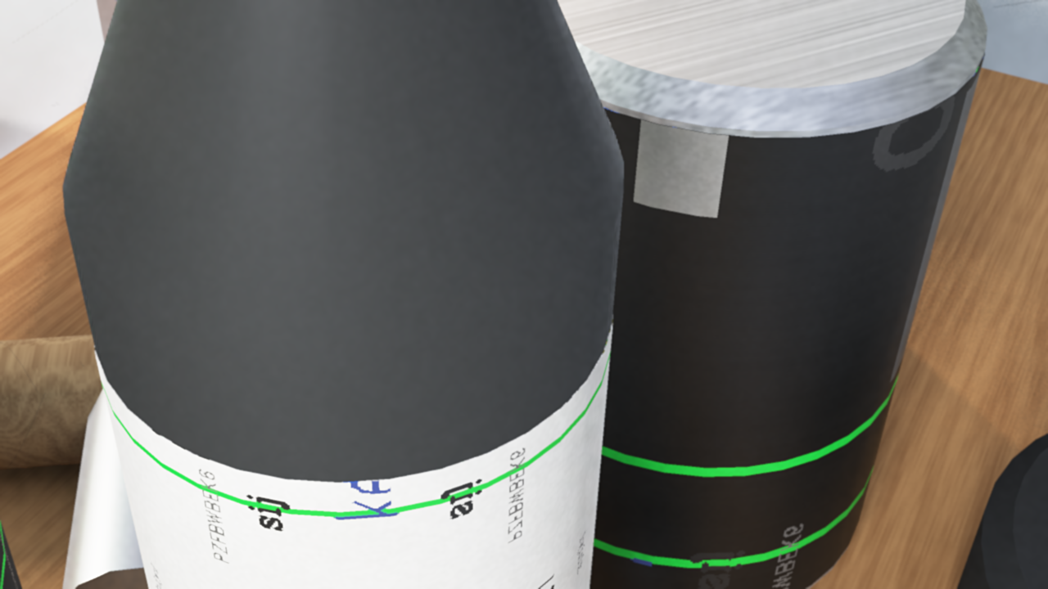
- Guess how far the spot at (386, 354) is from the lens. In cm, please. No need to be exact.
- 12 centimetres
- Guess how far the spot at (990, 19) is from the lens. In cm, please. No need to be exact.
- 43 centimetres
- Guess how far the spot at (614, 106) is from the lens. In cm, please. No need to be exact.
- 18 centimetres
